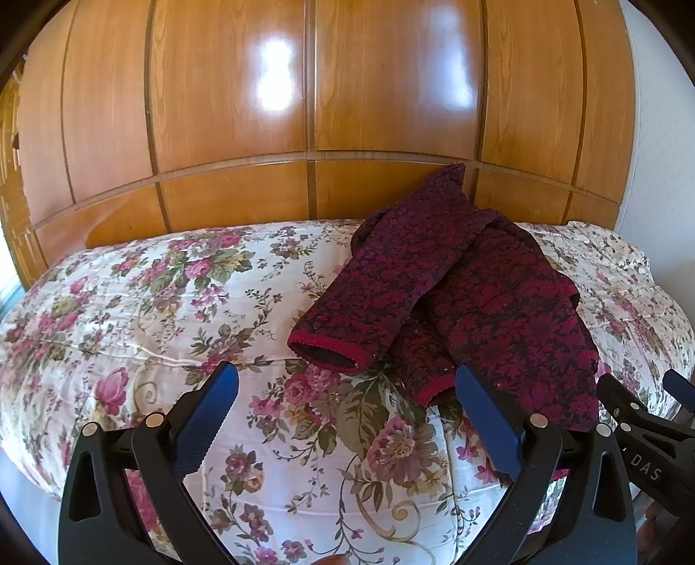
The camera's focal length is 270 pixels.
What distance separates pixel [511, 339] from the camera? (in inches) Reply in plain English. About 7.6 in from the camera.
Which is farther from the spot the photo was taken from, pixel [261, 210] or pixel [122, 329]? Reply in plain English. Pixel [261, 210] is the farther one.
For this image, determine the depth of pixel [438, 91]. (in inches) Reply in plain English. Around 17.9 in.
how far apart pixel [261, 210] and pixel [511, 339]
(in inches) Reply in plain English. 22.9 in or so.
